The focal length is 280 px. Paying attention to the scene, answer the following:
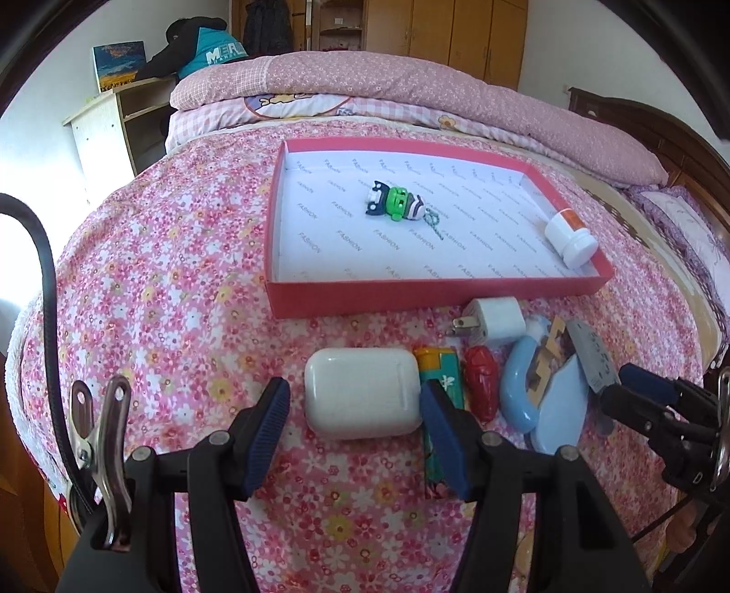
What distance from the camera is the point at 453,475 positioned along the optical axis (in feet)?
0.235

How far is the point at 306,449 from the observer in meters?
0.119

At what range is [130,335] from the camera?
13.8 centimetres

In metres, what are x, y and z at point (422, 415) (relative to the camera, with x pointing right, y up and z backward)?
(0.031, -0.047, -0.118)

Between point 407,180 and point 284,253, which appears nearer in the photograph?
point 284,253

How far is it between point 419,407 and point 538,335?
0.289 ft

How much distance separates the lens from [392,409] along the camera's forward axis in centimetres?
11.6

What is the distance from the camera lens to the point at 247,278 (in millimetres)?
168

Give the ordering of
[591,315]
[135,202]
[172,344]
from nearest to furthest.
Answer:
[172,344] → [591,315] → [135,202]

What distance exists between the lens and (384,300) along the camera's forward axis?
0.480 ft

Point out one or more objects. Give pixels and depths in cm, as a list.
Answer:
- box (434, 292): 14.4 cm
- bed (160, 274): 16.7 cm

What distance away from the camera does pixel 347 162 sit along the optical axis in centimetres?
24.2

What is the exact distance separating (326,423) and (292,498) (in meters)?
0.042

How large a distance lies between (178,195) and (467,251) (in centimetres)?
25.1

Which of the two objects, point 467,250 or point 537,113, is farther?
point 537,113

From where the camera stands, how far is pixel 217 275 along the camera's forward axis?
170 millimetres

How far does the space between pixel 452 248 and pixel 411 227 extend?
0.113 feet

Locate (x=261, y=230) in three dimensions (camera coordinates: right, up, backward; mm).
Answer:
(-68, 60, -193)
